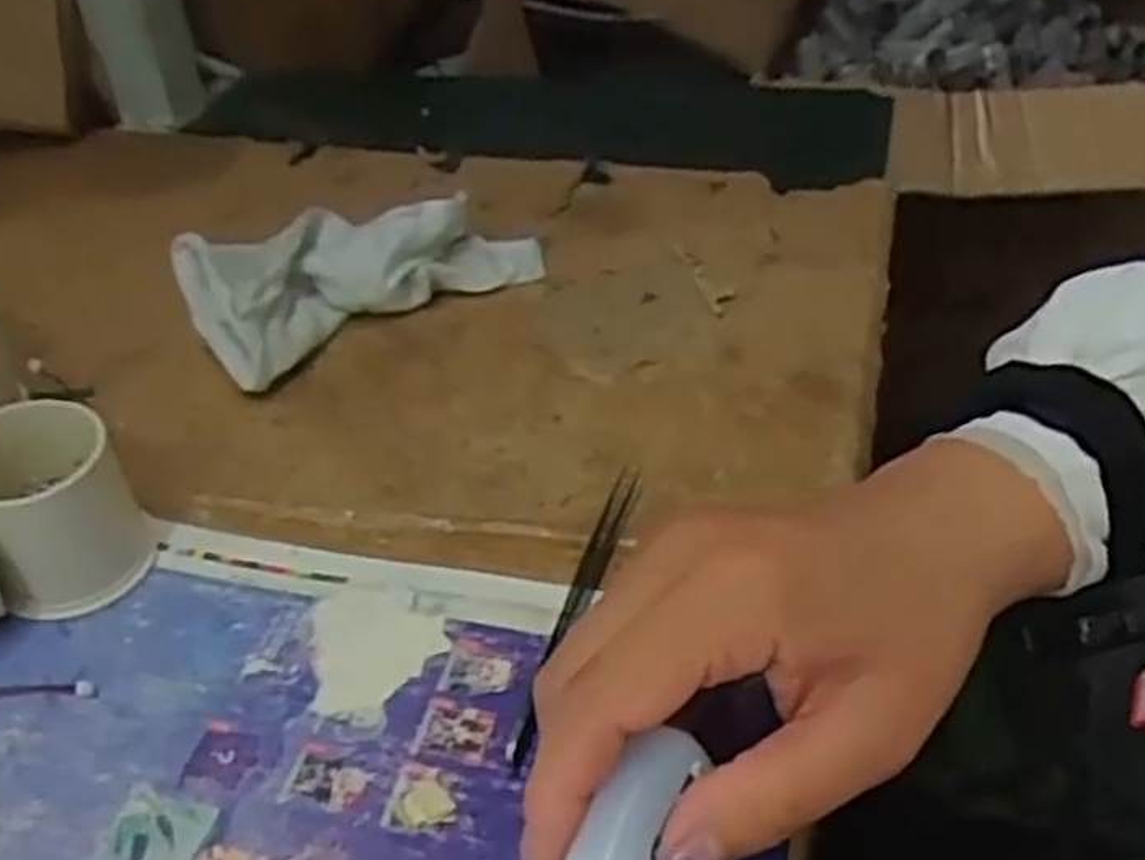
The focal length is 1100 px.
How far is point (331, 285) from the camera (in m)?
0.463
